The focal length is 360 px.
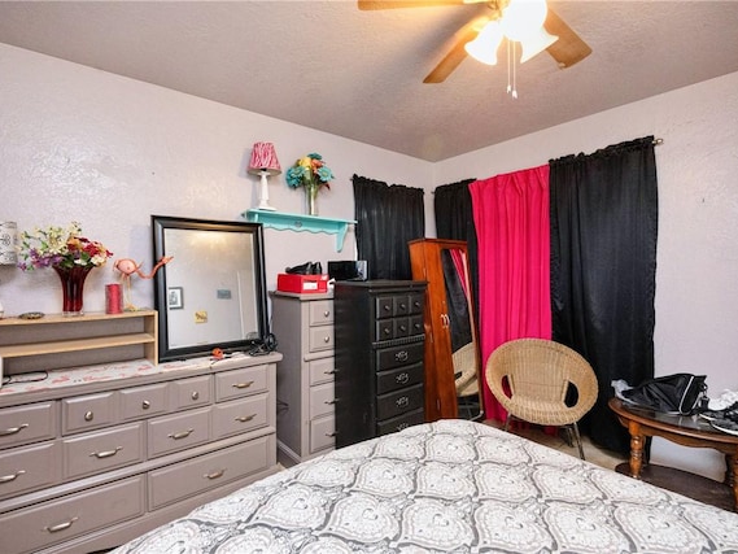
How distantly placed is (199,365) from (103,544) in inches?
34.6

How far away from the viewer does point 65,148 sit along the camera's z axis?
6.32ft

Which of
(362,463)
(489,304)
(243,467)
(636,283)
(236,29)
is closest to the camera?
(362,463)

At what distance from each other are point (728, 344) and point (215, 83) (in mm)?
3529

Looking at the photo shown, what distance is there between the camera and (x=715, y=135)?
2327 millimetres

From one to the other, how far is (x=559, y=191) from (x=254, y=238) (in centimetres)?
237

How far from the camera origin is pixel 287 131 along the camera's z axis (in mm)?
2775

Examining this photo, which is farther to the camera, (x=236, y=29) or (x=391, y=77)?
(x=391, y=77)

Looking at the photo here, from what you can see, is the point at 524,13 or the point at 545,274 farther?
the point at 545,274

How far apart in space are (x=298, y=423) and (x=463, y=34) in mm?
2319

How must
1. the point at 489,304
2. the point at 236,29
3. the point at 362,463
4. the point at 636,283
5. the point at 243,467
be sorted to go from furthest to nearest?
the point at 489,304 > the point at 636,283 > the point at 243,467 > the point at 236,29 > the point at 362,463

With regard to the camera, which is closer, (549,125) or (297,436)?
(297,436)

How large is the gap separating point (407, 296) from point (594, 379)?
1399mm

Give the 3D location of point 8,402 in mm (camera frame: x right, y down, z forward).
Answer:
(-1508, 525, 1433)

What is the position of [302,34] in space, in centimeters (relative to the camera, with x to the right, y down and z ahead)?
(-33, -120, 176)

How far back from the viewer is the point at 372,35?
178 cm

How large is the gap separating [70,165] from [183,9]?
3.54 feet

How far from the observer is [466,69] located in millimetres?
2099

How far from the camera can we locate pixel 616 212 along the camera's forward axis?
265 centimetres

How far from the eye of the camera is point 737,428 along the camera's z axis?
6.29ft

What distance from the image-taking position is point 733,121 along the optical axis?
2.27m

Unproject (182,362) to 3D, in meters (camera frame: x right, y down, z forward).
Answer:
(-1.07, 0.49, 2.01)

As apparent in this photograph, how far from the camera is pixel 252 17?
5.37ft
